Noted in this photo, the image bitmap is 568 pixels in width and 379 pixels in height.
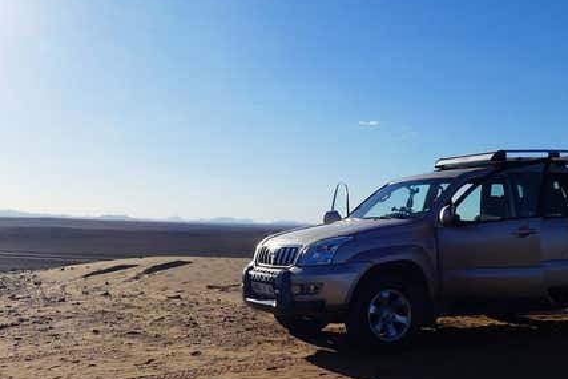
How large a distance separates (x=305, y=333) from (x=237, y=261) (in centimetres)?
1107

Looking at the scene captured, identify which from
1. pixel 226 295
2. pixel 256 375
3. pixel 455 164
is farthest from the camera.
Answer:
pixel 226 295

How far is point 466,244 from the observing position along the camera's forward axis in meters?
8.13

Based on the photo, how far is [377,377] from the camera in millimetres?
6803

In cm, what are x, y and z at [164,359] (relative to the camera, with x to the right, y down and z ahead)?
(-143, 204, 778)

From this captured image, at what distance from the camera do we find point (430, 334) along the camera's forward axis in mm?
9104

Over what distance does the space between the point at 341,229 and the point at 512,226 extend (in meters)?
2.13

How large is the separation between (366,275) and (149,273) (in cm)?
1069

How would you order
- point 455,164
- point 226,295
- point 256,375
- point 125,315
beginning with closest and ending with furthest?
point 256,375
point 455,164
point 125,315
point 226,295

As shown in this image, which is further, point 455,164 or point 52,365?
point 455,164

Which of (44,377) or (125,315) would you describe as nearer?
(44,377)

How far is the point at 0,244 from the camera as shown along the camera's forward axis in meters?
36.4

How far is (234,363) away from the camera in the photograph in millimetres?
7561

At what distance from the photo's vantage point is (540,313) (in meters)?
8.37

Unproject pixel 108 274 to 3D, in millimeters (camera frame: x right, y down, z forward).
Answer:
(-4647, 2267, 17128)

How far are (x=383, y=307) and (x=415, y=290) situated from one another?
44 centimetres

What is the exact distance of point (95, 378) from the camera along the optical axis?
690cm

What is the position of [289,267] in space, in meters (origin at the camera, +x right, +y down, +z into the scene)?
(0.05, 0.90, 7.60)

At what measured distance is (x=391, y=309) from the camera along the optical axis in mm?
7790

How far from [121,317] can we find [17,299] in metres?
3.50

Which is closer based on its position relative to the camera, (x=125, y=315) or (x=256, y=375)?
(x=256, y=375)

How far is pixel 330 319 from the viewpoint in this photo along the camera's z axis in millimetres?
7602

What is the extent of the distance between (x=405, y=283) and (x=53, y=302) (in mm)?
7808
